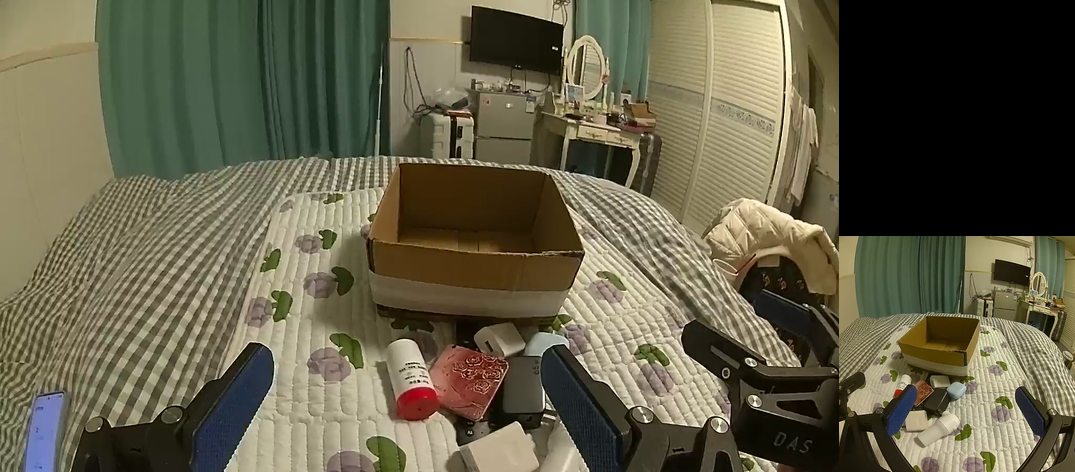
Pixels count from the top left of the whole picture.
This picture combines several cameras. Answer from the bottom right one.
Operator: Which is farther from the spot the photo was taken from, the pale blue earbud case @ (956, 390) or the white bottle @ (940, 429)?
Robot: the pale blue earbud case
Operator: Along the viewing direction, how far away is the pink rose-patterned case @ (923, 391) (centimeters)?
Robot: about 28.6 cm
Operator: Can you estimate how wide the pale blue earbud case @ (956, 390) actually is (centimeters)?
Robot: about 4.8 cm
